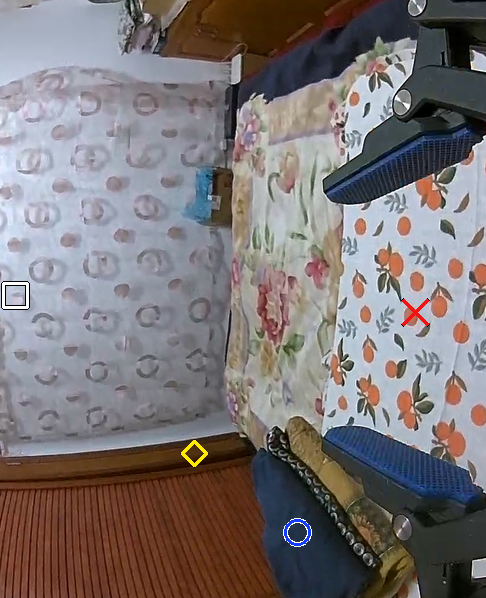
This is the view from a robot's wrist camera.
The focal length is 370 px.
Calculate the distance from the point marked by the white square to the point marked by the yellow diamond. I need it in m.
1.28 metres
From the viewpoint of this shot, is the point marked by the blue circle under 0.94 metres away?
yep
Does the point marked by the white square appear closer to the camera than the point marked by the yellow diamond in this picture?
nope
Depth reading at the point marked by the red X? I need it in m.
0.36 metres
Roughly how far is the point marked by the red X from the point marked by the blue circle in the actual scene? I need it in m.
0.31 metres
